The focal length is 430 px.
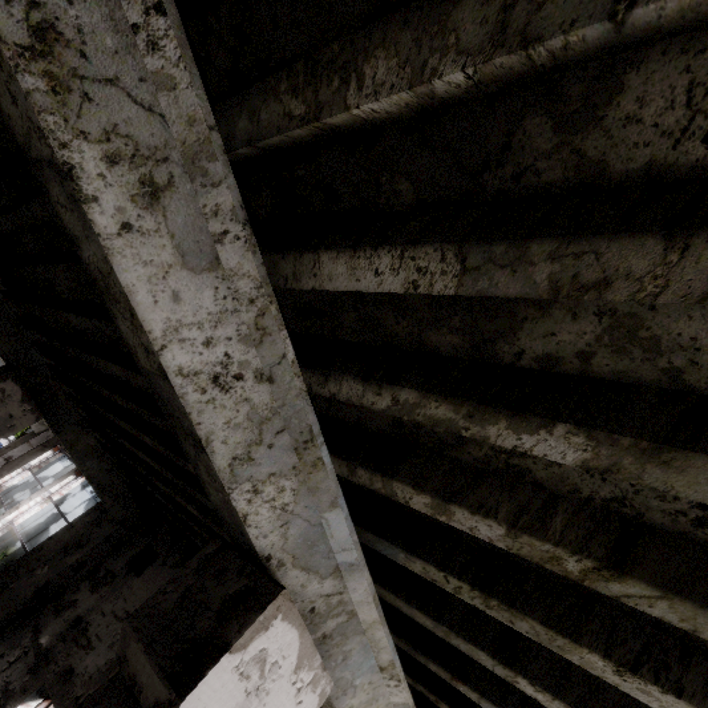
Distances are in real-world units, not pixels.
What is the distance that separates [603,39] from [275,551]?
2.00m

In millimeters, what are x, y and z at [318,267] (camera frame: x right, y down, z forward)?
(-133, -309, 1534)

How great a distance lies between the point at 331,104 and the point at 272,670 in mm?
2181

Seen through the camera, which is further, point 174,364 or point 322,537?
point 322,537

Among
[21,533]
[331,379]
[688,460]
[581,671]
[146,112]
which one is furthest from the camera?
[21,533]

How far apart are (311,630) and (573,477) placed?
1542 mm

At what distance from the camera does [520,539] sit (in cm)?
156

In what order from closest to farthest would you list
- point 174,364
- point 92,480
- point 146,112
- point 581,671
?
point 146,112 < point 174,364 < point 581,671 < point 92,480

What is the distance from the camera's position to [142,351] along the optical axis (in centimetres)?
148

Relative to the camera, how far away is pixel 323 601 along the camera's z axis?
2.13m

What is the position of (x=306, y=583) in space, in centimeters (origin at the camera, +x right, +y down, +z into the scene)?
(-24, 112, 204)

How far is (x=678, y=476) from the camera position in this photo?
1.08 metres

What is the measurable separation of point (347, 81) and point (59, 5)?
742mm

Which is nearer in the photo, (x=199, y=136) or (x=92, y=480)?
(x=199, y=136)

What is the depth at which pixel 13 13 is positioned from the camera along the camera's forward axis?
1011 mm

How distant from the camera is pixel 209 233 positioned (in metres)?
1.37

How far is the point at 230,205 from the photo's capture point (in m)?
1.33

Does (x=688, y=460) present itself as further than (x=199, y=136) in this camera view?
No

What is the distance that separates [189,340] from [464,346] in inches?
37.5

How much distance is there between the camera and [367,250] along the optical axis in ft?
4.43

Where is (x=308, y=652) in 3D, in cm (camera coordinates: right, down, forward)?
(-22, 142, 198)

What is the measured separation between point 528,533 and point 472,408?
1.72 feet

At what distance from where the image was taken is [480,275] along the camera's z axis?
1147 mm
